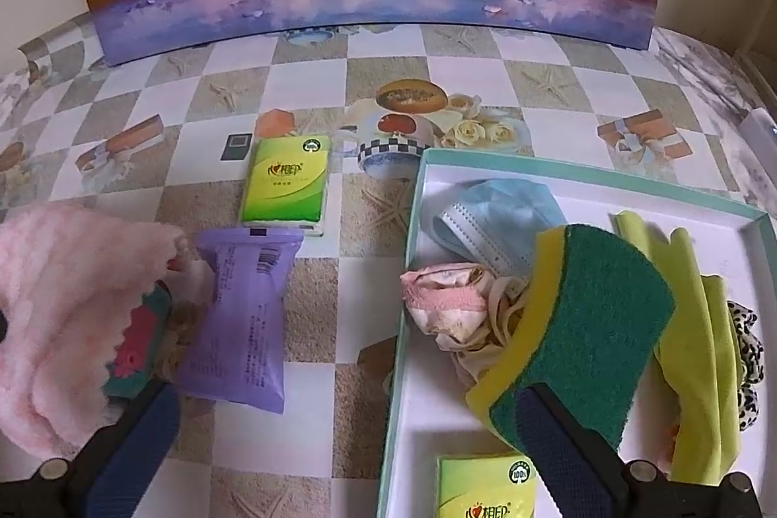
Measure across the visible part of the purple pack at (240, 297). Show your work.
Physical size: about 9.8 cm
Opposite edges: (228, 401), (249, 226)
Size in the image = sqrt((249 - 228)^2 + (401 - 226)^2) = 176 px
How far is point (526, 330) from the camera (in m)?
0.15
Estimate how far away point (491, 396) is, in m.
0.14
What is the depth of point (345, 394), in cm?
20.5
